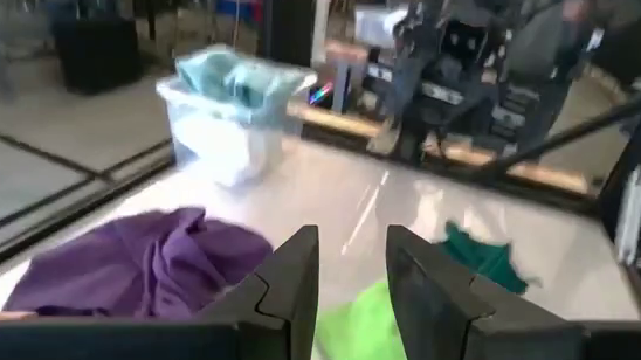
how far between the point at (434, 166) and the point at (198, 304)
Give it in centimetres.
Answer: 55.3
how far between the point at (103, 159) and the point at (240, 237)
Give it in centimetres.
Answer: 216.5
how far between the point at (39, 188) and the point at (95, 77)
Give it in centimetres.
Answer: 150.4
